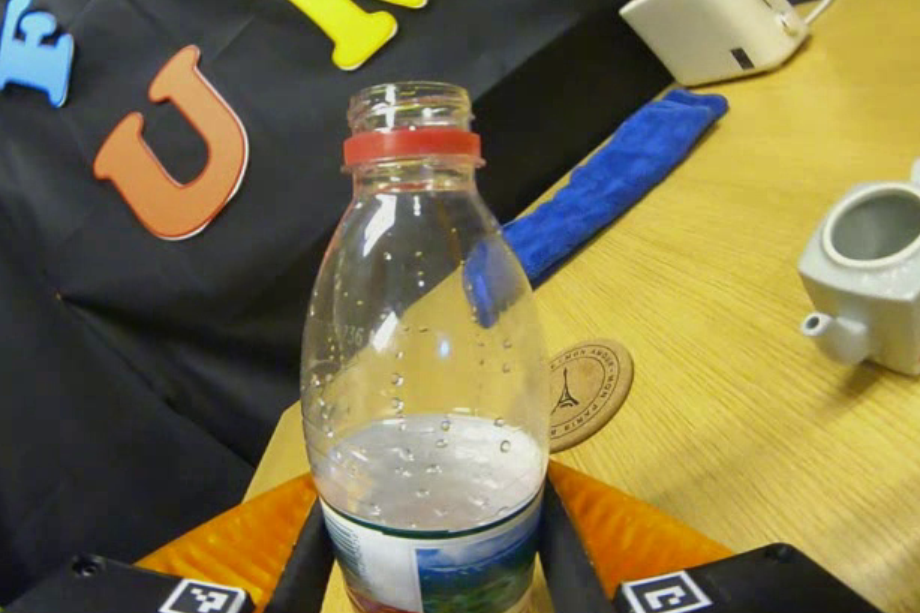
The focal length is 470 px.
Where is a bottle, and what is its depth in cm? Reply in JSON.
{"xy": [426, 373], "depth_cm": 9.1}
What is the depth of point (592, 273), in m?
0.400
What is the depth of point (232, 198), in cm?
65.4
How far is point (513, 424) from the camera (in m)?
0.096
